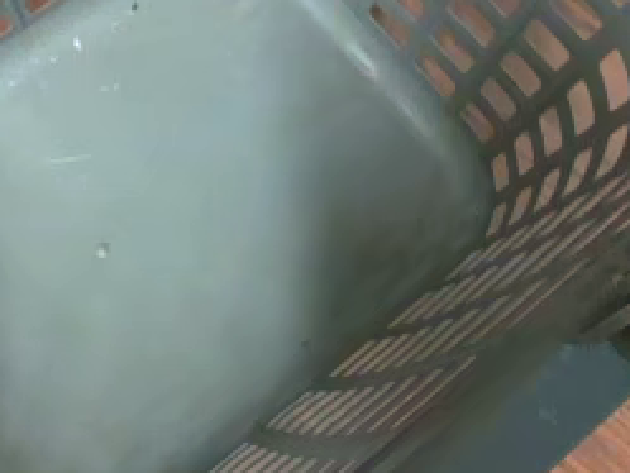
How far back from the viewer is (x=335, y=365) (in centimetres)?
38.6

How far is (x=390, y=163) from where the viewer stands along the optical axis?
1.377 ft

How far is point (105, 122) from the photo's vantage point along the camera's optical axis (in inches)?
15.79

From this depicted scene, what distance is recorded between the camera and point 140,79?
1.345 feet

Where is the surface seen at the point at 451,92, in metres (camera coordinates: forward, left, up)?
(0.416, -0.065, 0.070)

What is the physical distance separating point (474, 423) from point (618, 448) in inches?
12.19

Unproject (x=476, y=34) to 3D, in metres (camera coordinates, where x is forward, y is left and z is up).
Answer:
(0.381, -0.070, 0.090)

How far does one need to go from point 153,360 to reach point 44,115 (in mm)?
133

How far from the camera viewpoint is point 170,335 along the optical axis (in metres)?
0.38

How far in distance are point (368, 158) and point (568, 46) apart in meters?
0.11

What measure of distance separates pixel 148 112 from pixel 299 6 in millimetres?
99

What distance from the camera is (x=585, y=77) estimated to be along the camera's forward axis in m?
0.34

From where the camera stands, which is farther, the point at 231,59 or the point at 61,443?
the point at 231,59

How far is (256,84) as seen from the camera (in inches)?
16.50

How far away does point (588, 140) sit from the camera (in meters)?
0.35

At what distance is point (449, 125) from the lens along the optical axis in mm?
424

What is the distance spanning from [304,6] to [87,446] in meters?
0.25

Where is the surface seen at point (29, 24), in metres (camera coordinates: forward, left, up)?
(0.393, 0.141, 0.104)
